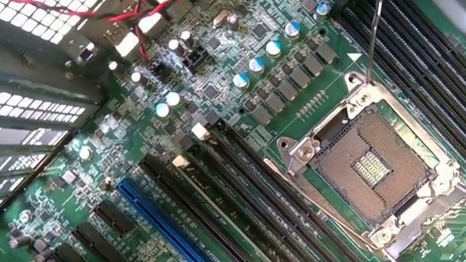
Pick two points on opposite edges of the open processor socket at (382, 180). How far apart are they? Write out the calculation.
Real size ≈ 8.4 cm
Edge pixels: (324, 119), (423, 223)
Size in pixels = √((423 − 324)² + (223 − 119)²) = 144 px
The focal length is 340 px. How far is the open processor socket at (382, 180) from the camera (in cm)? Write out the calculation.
Depth = focal length × real size ÷ size in pixels = 340 × 8.4 ÷ 144 = 19.8 cm
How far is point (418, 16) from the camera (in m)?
0.194
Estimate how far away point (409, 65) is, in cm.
19.4
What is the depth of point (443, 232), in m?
0.208
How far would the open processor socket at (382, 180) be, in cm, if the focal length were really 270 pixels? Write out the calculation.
Depth = focal length × real size ÷ size in pixels = 270 × 8.4 ÷ 144 = 15.8 cm
